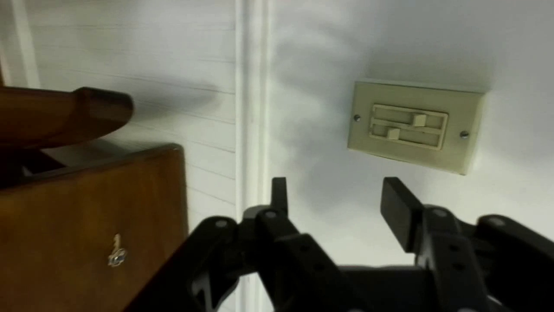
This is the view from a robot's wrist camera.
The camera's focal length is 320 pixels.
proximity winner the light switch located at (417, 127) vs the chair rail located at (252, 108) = The light switch
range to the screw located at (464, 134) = 27.0 cm
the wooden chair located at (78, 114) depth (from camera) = 23.5 cm
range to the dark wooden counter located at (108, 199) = 46.9 cm
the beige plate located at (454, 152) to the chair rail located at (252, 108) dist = 25.4 cm
